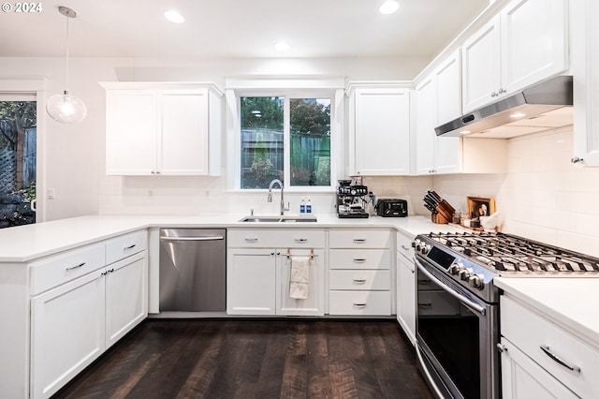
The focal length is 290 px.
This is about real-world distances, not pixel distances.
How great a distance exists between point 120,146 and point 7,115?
154 centimetres

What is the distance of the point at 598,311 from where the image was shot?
867mm

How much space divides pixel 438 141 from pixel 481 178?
45cm

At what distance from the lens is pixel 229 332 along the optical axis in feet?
8.17

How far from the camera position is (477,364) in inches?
49.4

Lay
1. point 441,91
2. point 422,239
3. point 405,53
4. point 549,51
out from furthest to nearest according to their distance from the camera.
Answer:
point 405,53 → point 441,91 → point 422,239 → point 549,51

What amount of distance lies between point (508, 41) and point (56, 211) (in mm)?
4372

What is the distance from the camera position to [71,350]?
179 centimetres

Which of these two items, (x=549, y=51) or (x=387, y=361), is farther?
(x=387, y=361)

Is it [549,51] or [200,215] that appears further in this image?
[200,215]

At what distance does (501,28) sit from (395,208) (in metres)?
1.81

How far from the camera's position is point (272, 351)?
86.6 inches

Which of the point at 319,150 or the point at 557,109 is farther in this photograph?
the point at 319,150

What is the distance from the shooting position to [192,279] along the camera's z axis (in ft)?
8.71

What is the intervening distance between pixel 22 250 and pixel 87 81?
2559 mm

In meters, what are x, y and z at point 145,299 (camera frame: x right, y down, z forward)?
(-1.37, 0.89, 2.62)

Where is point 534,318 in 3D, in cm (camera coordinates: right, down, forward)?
(79, 40, 99)

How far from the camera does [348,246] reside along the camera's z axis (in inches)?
104

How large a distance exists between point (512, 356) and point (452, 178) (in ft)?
6.83

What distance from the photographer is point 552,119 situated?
4.88 feet

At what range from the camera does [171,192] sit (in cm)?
336

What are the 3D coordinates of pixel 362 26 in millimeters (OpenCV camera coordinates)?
(576, -1575, 2682)

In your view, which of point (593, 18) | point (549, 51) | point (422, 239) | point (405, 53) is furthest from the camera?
point (405, 53)
